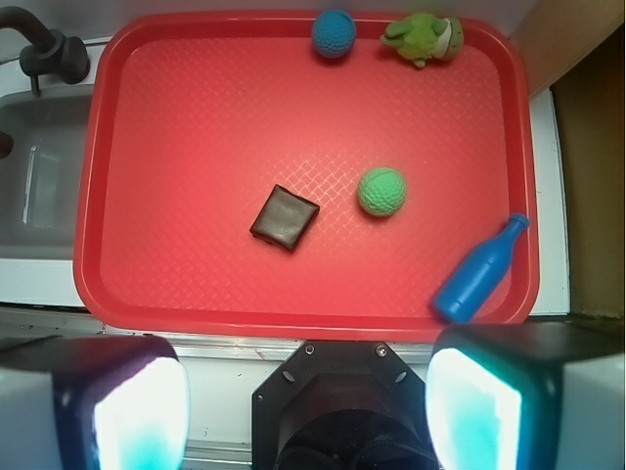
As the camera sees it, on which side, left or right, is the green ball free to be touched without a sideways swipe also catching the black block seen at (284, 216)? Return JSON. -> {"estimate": "right"}
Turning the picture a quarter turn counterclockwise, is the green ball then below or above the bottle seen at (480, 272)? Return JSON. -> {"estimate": "below"}
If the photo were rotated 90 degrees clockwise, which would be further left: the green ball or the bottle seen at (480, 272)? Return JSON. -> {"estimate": "the bottle"}
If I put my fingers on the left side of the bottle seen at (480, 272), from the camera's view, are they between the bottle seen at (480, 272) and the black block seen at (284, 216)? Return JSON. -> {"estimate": "yes"}
